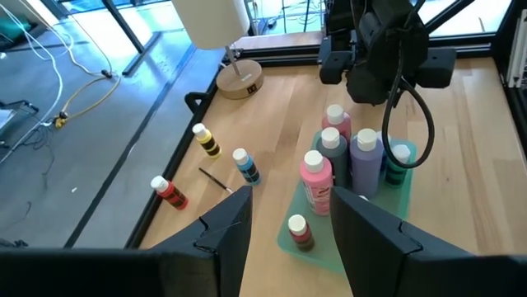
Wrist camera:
TCP to the purple bottle located at (x=366, y=151) along tool axis (millimeters) = 280
TCP to the small brown bottle located at (x=300, y=233) along tool axis (millimeters) = 248
TCP to the pink bottle located at (x=315, y=166) along tool axis (millimeters) = 263
planar TCP move to the small brown bottle located at (x=300, y=233) (millimeters; count left and down as positive) = [-43, 205]
